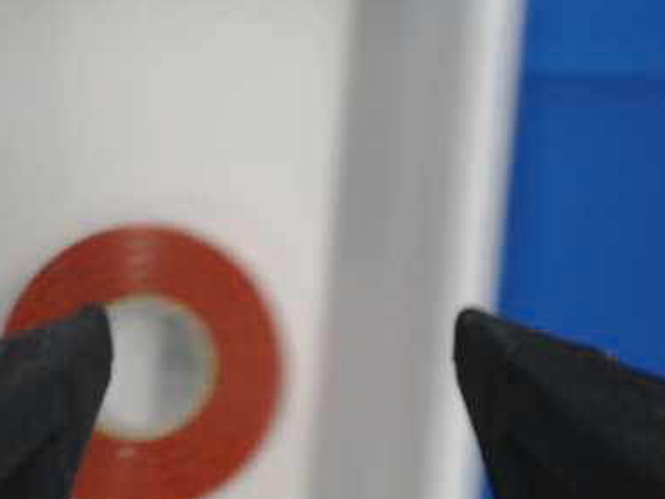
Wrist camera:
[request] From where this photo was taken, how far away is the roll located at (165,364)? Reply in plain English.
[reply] Around 11.5 inches.
